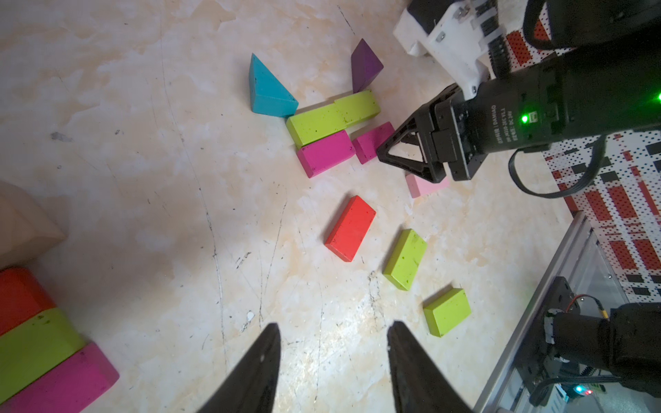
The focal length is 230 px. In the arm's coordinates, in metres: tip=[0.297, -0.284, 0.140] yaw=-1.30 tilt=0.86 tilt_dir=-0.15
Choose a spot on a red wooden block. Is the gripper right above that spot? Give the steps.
Red wooden block: pixel (347, 234)
Spot straight below the gripper: (273, 305)
Gap right in the picture ≈ 0.067 m
Gap up in the picture ≈ 0.061 m
Picture right, in the arm's axes = (cos(yaw), sin(yaw)) = (cos(-1.30), sin(-1.30)) = (0.267, -0.964)
Picture up, in the arm's axes = (-sin(yaw), cos(yaw)) = (0.964, 0.267)
Move = gap right × picture right + gap up × picture up = 0.067 × (0.267, -0.964) + 0.061 × (0.964, 0.267) = (0.077, -0.048) m
Target = tip + move = (0.297, -0.284) + (0.077, -0.048) = (0.374, -0.332) m
Distance to move = √(0.077² + (-0.048)²) = 0.091 m
Lined up (within 0.02 m)? 0.091 ≥ 0.02, so no
